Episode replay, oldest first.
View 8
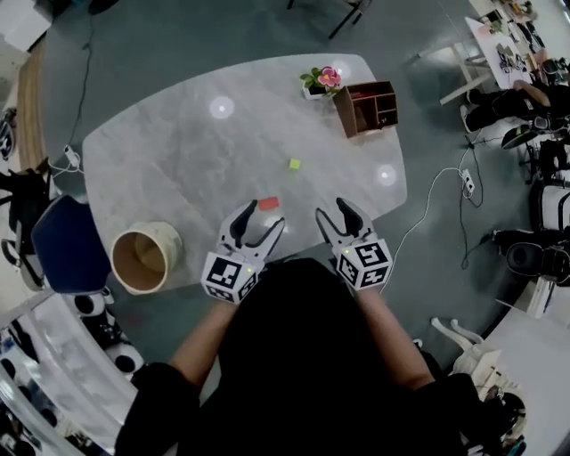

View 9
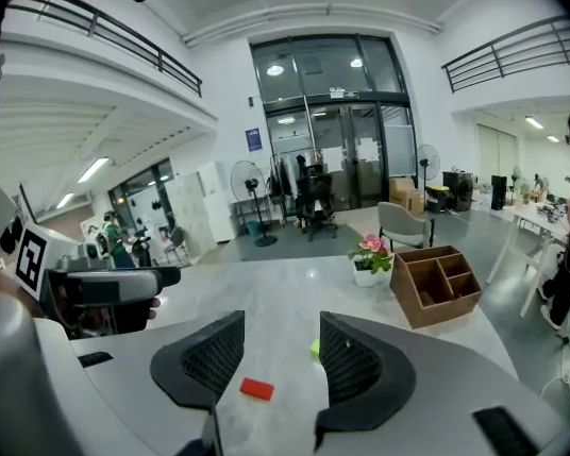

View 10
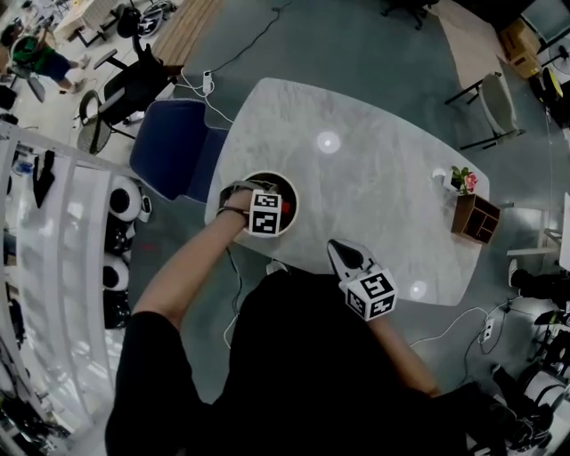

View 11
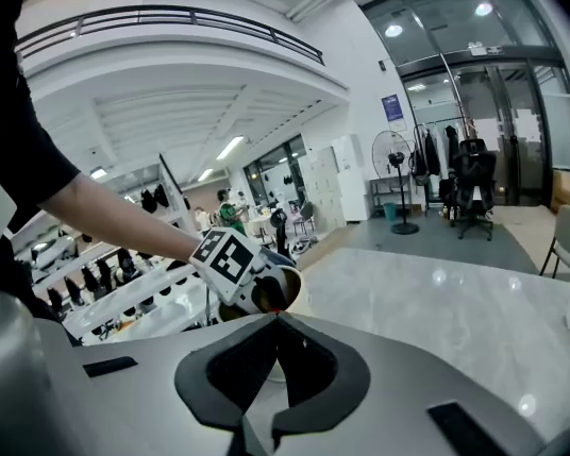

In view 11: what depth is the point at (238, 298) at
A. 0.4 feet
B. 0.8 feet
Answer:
B
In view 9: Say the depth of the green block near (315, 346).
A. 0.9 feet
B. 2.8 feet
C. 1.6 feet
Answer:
A
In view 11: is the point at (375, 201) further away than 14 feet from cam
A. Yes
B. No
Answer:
B
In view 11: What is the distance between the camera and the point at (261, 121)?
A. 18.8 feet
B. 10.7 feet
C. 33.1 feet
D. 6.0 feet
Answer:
B
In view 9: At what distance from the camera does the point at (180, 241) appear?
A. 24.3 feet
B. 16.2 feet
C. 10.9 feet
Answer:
C
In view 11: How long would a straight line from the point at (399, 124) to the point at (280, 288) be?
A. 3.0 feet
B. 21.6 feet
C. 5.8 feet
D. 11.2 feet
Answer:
D
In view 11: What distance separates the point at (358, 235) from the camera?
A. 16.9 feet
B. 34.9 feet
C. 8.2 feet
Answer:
C
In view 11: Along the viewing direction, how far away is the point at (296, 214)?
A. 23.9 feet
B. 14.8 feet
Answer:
B
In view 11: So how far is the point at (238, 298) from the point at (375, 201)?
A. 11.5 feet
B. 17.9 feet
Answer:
A
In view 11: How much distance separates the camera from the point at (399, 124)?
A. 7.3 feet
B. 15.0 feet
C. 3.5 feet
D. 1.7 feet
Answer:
A
